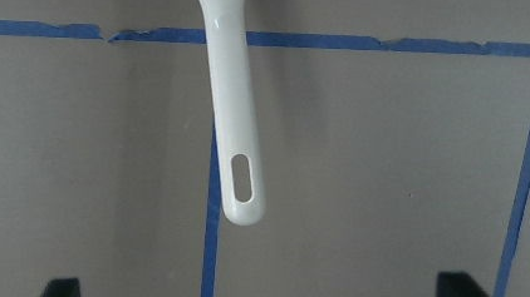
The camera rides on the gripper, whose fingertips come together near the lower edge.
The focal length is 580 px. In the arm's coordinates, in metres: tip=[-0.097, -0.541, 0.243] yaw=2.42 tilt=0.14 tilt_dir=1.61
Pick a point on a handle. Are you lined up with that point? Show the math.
Handle: at (230, 78)
Going straight down, the gripper lands at: (198, 91)
Error right in the picture ≈ 0.014 m
Error up in the picture ≈ 0.023 m
Picture right, in the arm's axes = (cos(yaw), sin(yaw)) = (cos(2.42), sin(2.42)) = (-0.751, 0.661)
Picture up, in the arm's axes = (-sin(yaw), cos(yaw)) = (-0.661, -0.751)
Move = error right × picture right + error up × picture up = 0.014 × (-0.751, 0.661) + 0.023 × (-0.661, -0.751) = (-0.026, -0.008) m
Target = tip + move = (-0.097, -0.541) + (-0.026, -0.008) = (-0.123, -0.549) m
Length of the move = √((-0.026)² + (-0.008)²) = 0.027 m
Lined up (within 0.02 m)? 0.027 ≥ 0.02, so no
